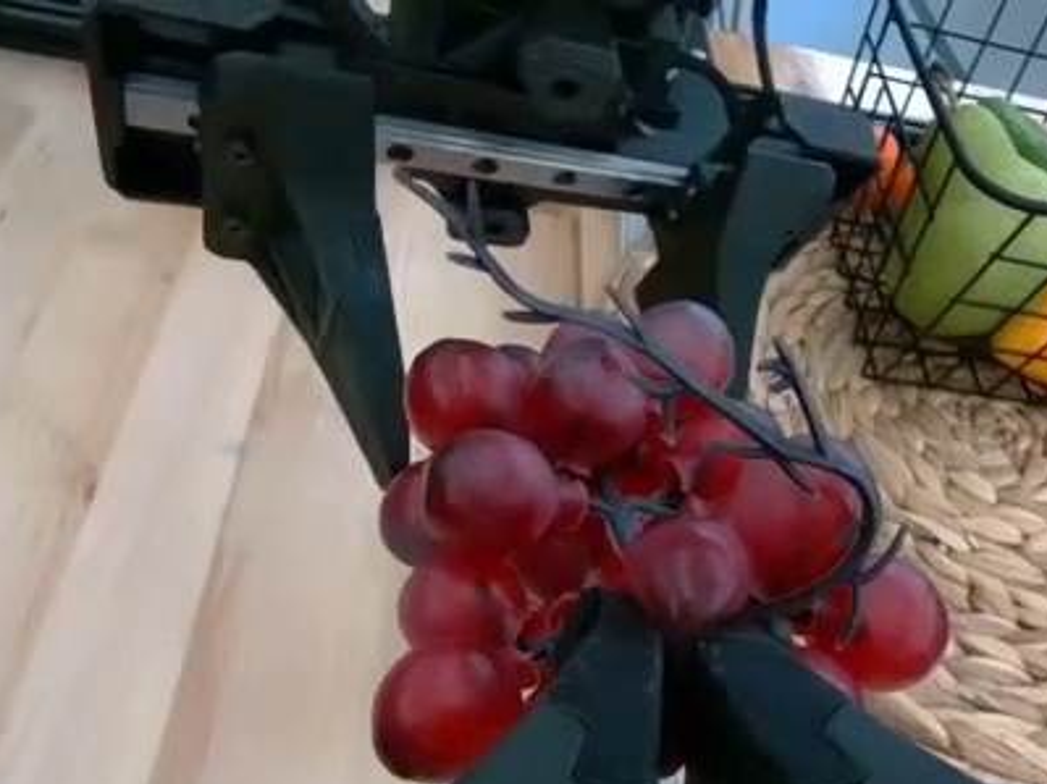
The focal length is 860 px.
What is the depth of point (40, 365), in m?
0.337
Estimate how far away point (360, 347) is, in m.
0.162
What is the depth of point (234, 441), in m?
0.335
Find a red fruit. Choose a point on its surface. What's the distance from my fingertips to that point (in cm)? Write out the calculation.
Where the fingertips would meet: at (678, 622), depth ~ 10.9 cm
Red fruit: at (471, 381), depth ~ 12.5 cm
Forward = object depth - fingertip depth = 12.5 - 10.9 = 1.6 cm
Right of the fingertips ~ -2.9 cm
Down from the fingertips ~ -3.3 cm
Straight-line distance = sqrt(forward**2 + right**2 + down**2) = sqrt(1.6**2 + (-2.9)**2 + (-3.3)**2) = 4.7 cm
